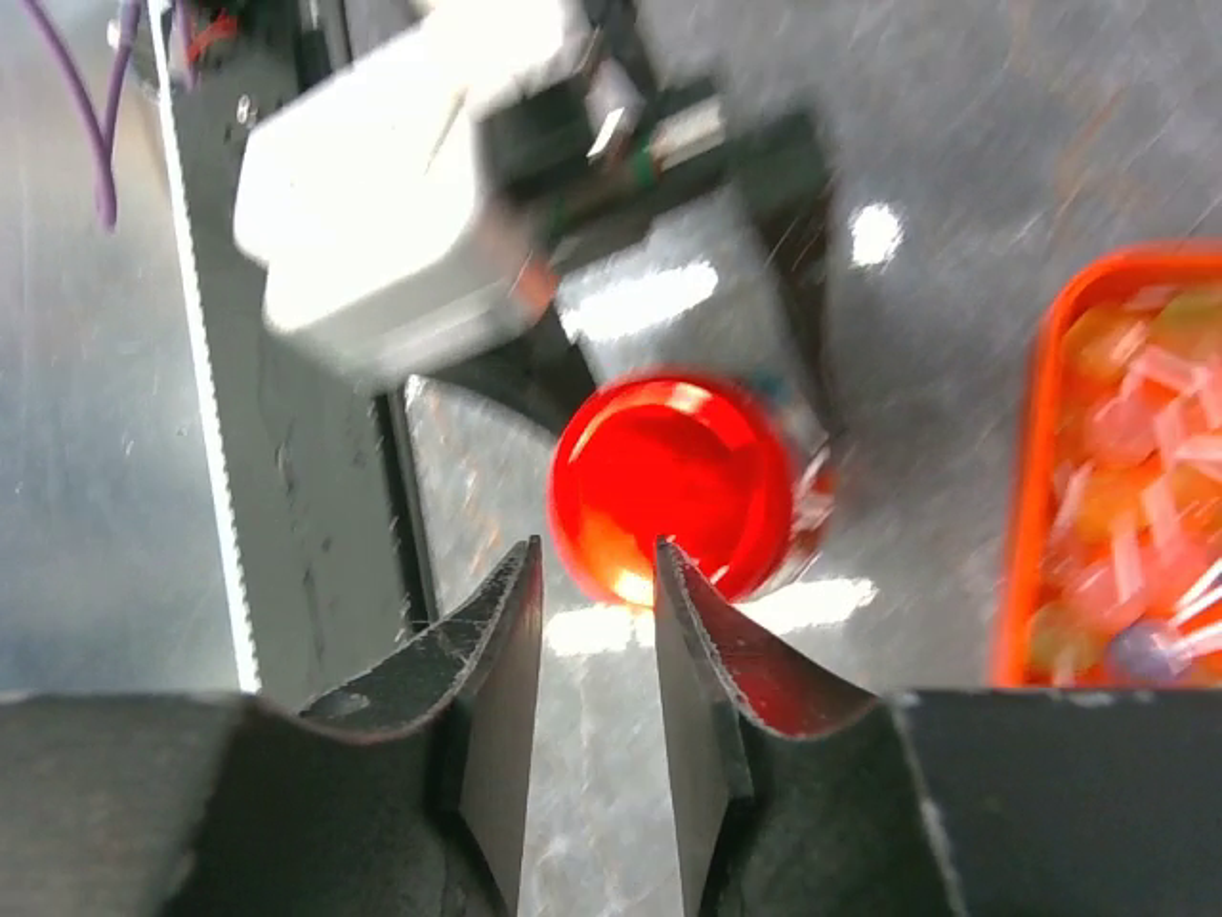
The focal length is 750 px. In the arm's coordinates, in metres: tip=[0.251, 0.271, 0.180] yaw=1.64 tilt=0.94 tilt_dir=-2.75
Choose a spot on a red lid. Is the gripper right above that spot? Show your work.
Red lid: at (673, 457)
Going straight down, the gripper lands at: (767, 513)
Offset right in the picture: about 0.003 m
Offset up in the picture: about 0.021 m
Picture right, in the arm's axes = (cos(yaw), sin(yaw)) = (cos(1.64), sin(1.64)) = (-0.069, 0.998)
Picture up, in the arm's axes = (-sin(yaw), cos(yaw)) = (-0.998, -0.069)
Move = offset right * picture right + offset up * picture up = 0.003 * (-0.069, 0.998) + 0.021 * (-0.998, -0.069) = (-0.021, 0.002) m
New position = tip + move = (0.251, 0.271) + (-0.021, 0.002) = (0.230, 0.273) m
Distance to move = sqrt((-0.021)^2 + 0.002^2) = 0.021 m
Lined up (within 0.02 m)? 0.021 >= 0.02, so no
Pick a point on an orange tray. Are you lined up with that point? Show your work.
Orange tray: at (1127, 272)
Going straight down, the gripper lands at: (767, 513)
Offset right in the picture: about 0.114 m
Offset up in the picture: about 0.074 m
Picture right, in the arm's axes = (cos(yaw), sin(yaw)) = (cos(1.64), sin(1.64)) = (-0.069, 0.998)
Picture up, in the arm's axes = (-sin(yaw), cos(yaw)) = (-0.998, -0.069)
Move = offset right * picture right + offset up * picture up = 0.114 * (-0.069, 0.998) + 0.074 * (-0.998, -0.069) = (-0.082, 0.109) m
New position = tip + move = (0.251, 0.271) + (-0.082, 0.109) = (0.169, 0.380) m
Distance to move = sqrt((-0.082)^2 + 0.109^2) = 0.136 m
Lined up (within 0.02 m)? 0.136 >= 0.02, so no
